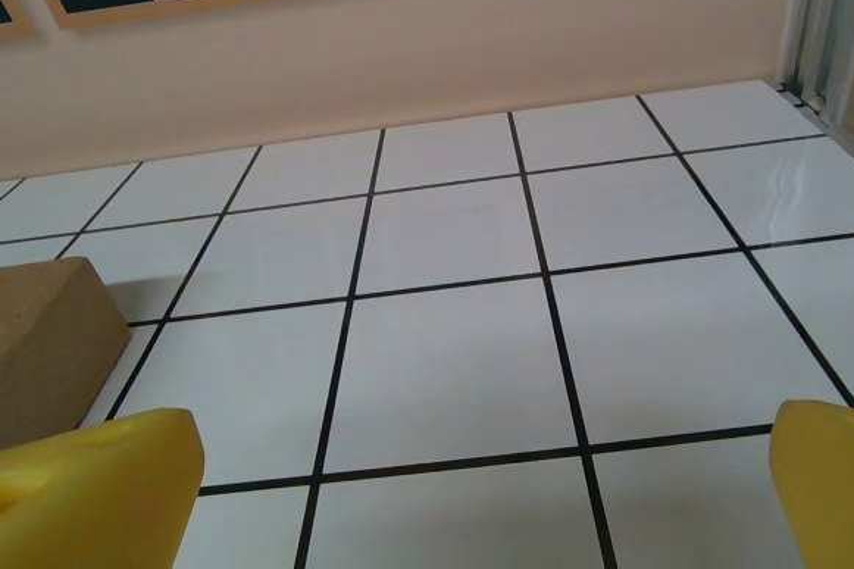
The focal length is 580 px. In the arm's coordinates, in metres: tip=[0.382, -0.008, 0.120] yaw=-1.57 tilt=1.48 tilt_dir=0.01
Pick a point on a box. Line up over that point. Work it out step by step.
Box: pixel (44, 341)
Spot straight below the gripper: below the picture
Gap right in the picture ≈ -0.188 m
Gap up in the picture ≈ 0.113 m
Picture right, in the arm's axes = (cos(yaw), sin(yaw)) = (cos(-1.57), sin(-1.57)) = (0.001, -1.000)
Picture up, in the arm's axes = (-sin(yaw), cos(yaw)) = (1.000, 0.001)
Move = gap right × picture right + gap up × picture up = -0.188 × (0.001, -1.000) + 0.113 × (1.000, 0.001) = (0.113, 0.188) m
Target = tip + move = (0.382, -0.008) + (0.113, 0.188) = (0.495, 0.180) m
Length of the move = √(0.113² + 0.188²) = 0.219 m
Lined up to begin with (within 0.02 m)? 0.219 ≥ 0.02, so no
